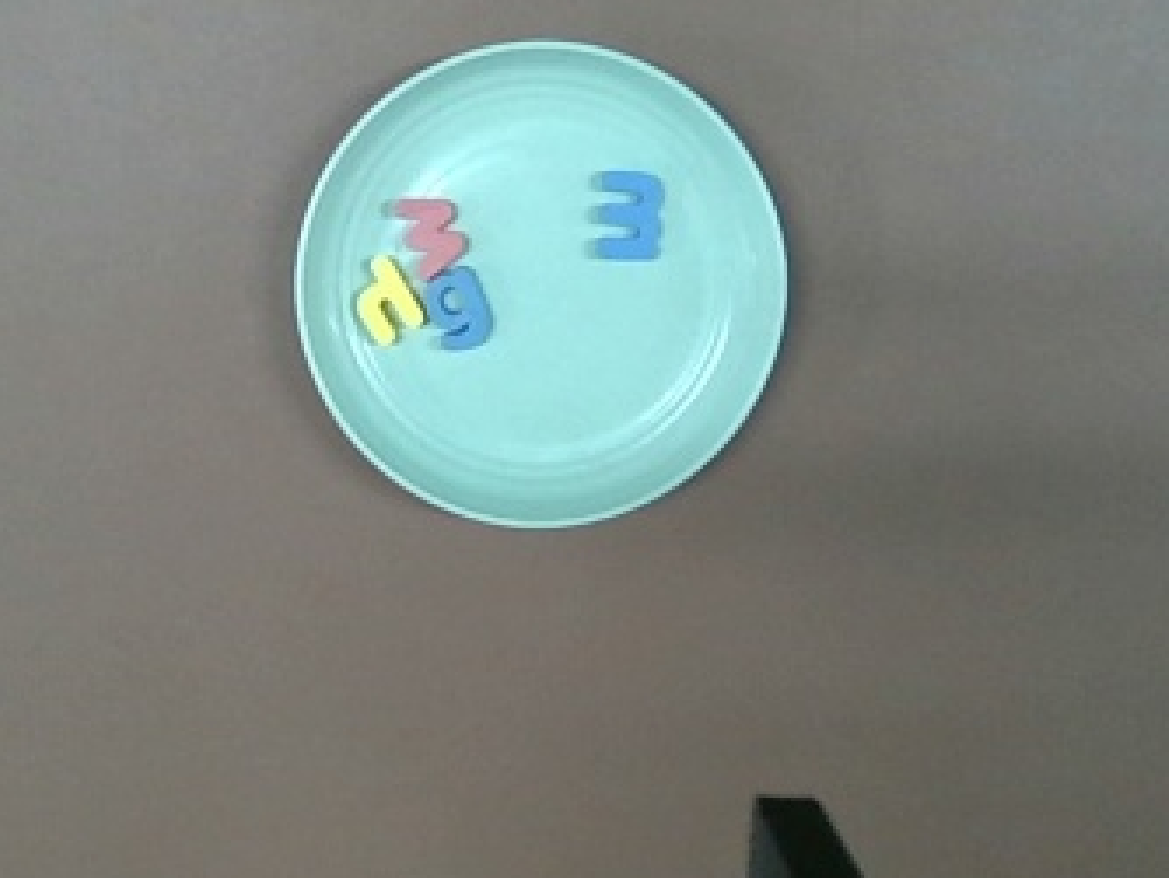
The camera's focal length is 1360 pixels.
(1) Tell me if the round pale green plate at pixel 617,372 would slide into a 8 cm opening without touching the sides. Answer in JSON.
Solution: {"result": false}
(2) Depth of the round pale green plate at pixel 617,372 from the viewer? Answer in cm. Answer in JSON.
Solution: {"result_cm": 57.8}
